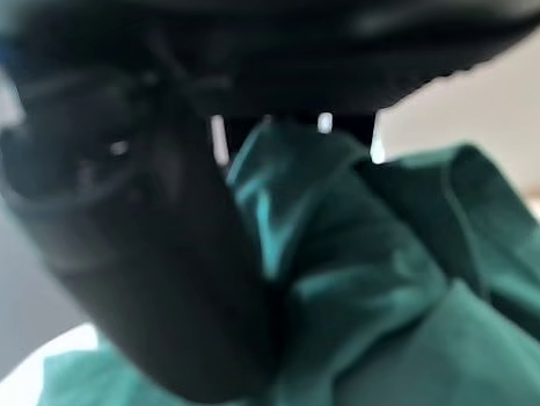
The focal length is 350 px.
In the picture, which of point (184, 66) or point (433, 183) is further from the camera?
point (433, 183)

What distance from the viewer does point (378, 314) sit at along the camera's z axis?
76 millimetres

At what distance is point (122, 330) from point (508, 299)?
0.093 meters

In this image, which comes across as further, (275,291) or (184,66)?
(275,291)

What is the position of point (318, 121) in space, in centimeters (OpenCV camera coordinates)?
(1.5, -2.6, 10.9)

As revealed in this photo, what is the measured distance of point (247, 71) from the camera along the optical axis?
0.062 meters

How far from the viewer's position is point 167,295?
2.63 inches

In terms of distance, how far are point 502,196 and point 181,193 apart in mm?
94

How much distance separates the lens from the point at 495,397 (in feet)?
0.224

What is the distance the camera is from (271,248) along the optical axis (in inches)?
3.50

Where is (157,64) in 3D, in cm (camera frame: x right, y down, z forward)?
(-1.9, -2.4, 6.0)

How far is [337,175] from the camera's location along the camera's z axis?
9.2 centimetres

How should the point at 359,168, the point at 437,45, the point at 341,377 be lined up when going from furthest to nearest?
the point at 359,168 > the point at 341,377 > the point at 437,45

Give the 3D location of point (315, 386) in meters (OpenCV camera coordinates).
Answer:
(0.010, 0.040, 0.076)

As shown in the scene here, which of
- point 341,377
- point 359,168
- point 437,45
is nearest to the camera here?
point 437,45

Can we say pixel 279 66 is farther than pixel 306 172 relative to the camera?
No

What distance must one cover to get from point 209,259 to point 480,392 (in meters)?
0.061

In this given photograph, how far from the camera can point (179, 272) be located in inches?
2.58

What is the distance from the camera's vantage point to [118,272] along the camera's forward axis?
0.064m

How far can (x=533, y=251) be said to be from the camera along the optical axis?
96mm

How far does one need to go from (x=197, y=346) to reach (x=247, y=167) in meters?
0.055

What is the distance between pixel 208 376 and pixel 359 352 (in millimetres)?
32

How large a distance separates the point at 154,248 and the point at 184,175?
0.045ft
